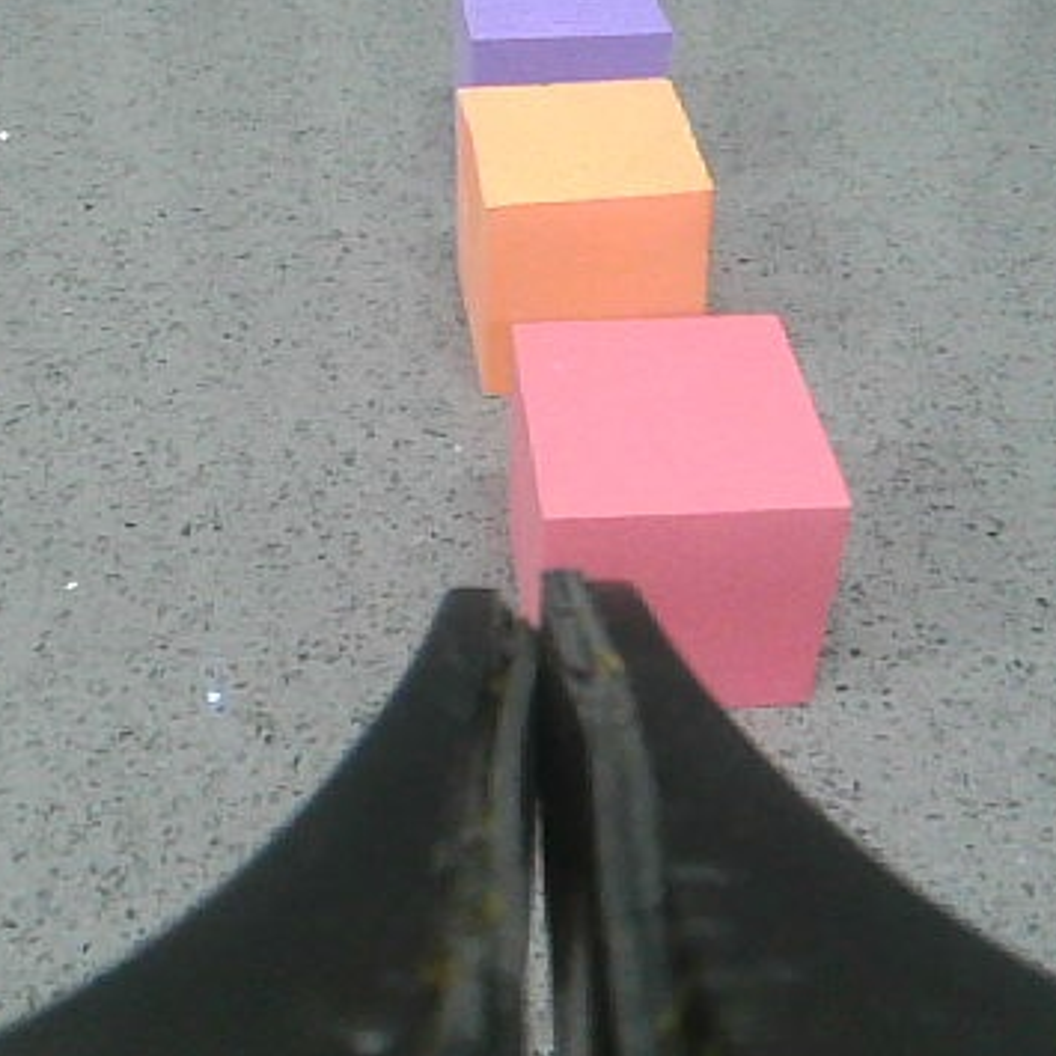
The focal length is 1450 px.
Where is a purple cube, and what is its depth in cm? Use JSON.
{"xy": [545, 16], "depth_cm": 43.7}
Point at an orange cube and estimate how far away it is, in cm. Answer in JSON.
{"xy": [584, 191], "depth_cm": 35.8}
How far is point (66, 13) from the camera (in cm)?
56.0
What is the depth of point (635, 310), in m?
0.38
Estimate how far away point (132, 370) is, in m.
0.40
